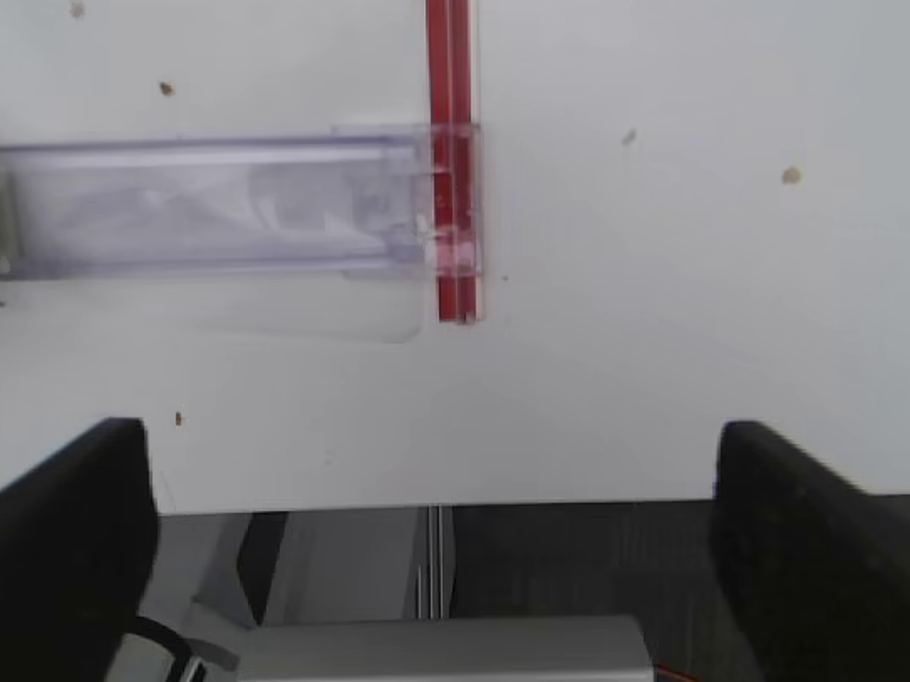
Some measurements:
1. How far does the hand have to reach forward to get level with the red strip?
0.10 metres
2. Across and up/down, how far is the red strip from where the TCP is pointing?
0.00 metres right, 0.01 metres up
